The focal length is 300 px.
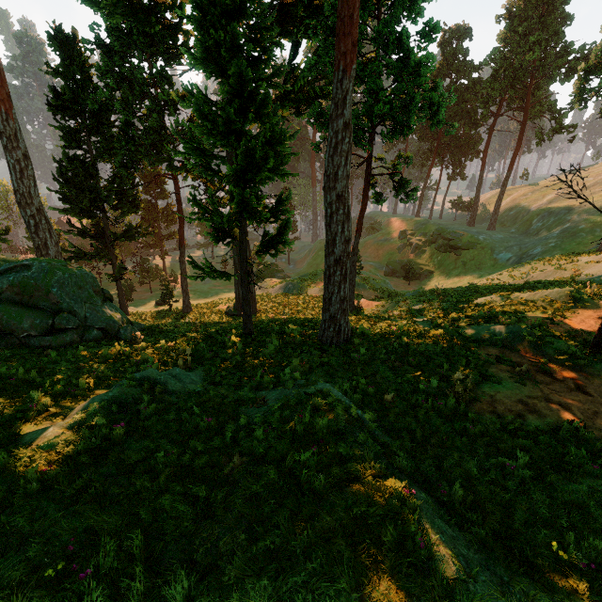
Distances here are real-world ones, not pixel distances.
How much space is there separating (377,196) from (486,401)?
18462mm

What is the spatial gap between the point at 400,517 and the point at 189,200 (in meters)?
10.8

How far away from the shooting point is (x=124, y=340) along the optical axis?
14.3 metres

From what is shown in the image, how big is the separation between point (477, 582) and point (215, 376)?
7073 mm

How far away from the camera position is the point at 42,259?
45.0ft

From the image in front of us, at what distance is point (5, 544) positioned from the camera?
3145 mm

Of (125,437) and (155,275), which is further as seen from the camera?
(155,275)

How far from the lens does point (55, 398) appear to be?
712 cm

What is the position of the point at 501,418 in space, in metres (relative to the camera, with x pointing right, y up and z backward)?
(4.46, -2.60, -6.69)

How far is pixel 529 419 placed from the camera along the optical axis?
22.1 feet

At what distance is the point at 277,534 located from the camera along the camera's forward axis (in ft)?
10.3

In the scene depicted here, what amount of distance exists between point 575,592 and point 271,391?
18.3 ft

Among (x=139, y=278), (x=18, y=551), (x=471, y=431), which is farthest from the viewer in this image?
(x=139, y=278)

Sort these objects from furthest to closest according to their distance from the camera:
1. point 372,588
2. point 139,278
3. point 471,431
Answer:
point 139,278
point 471,431
point 372,588

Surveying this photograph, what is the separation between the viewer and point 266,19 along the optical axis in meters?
10.5

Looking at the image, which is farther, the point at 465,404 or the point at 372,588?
the point at 465,404

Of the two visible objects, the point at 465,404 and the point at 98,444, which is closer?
the point at 98,444

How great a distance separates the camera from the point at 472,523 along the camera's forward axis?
4020 millimetres

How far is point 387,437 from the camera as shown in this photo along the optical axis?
561cm

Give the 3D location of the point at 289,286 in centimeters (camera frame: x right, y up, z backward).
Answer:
(-137, 170, -3516)

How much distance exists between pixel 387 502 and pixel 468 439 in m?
3.37

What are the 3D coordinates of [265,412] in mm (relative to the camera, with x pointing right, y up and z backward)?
(-663, -2096, -5660)

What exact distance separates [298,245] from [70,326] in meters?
65.7
